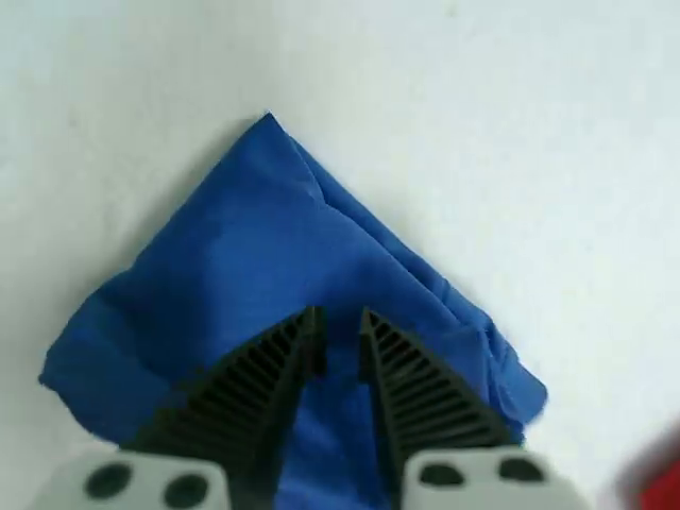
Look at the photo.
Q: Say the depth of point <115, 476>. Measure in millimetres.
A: 73 millimetres.
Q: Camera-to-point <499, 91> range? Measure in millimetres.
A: 216 millimetres.
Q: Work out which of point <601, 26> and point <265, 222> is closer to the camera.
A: Point <265, 222>.
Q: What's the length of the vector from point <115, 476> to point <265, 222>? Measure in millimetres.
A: 122 millimetres.
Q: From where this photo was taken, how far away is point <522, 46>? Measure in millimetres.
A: 216 millimetres.
